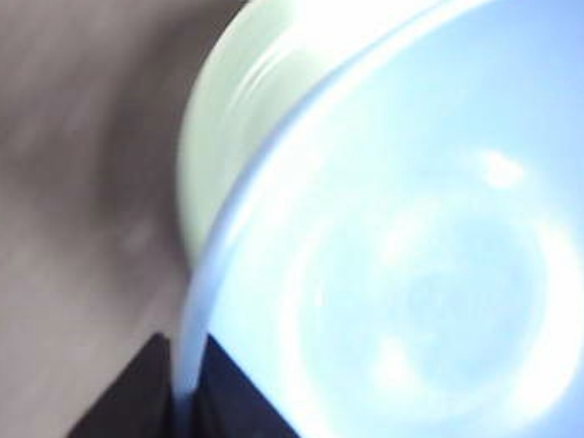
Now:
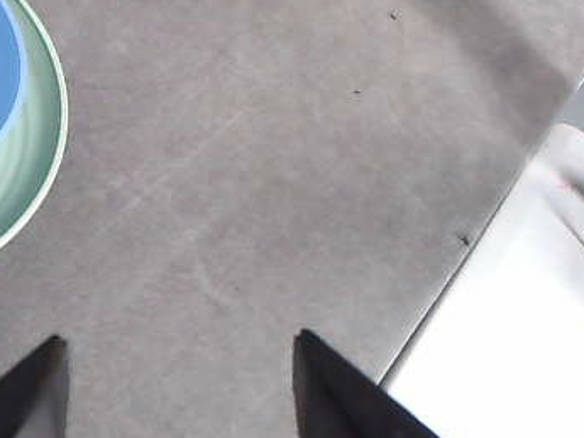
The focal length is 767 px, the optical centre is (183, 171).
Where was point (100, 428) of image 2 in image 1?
out of view
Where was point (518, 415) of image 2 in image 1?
out of view
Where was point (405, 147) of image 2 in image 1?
out of view
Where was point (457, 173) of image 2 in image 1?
out of view
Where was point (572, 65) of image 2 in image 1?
out of view
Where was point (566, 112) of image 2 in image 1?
out of view
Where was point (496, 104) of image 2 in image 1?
out of view
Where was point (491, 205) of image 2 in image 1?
out of view
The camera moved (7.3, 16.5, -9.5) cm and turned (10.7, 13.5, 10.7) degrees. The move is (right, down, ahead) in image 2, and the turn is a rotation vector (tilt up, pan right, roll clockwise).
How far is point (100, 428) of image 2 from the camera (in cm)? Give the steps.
In image 1: out of view, so can't triangulate
Depth by eye ≈ 31.4 cm
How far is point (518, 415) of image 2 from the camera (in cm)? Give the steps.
In image 1: out of view, so can't triangulate
Depth by eye ≈ 39.5 cm
